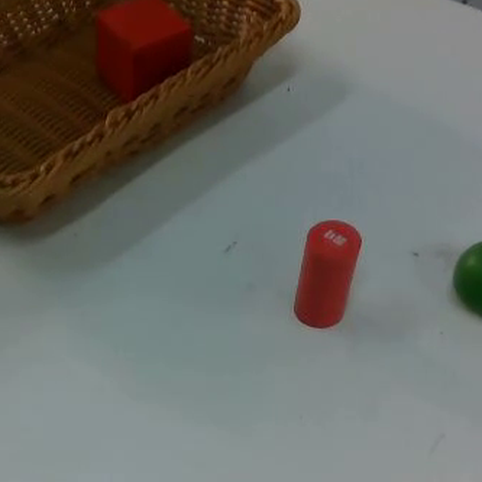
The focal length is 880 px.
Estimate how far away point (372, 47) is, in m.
0.692
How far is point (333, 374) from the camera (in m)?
0.483
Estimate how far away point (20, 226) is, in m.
0.569
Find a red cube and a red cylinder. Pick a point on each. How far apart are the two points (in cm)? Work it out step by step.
Red cube: at (144, 36), depth ≈ 58.7 cm
Red cylinder: at (333, 242), depth ≈ 46.7 cm
Gap across the image ≈ 17.7 cm
Depth gap = 58.7 - 46.7 = 12.0 cm
Total distance = √(gap across the image² + depth gap²) = √(17.7² + 12.0²) = 21.4 cm
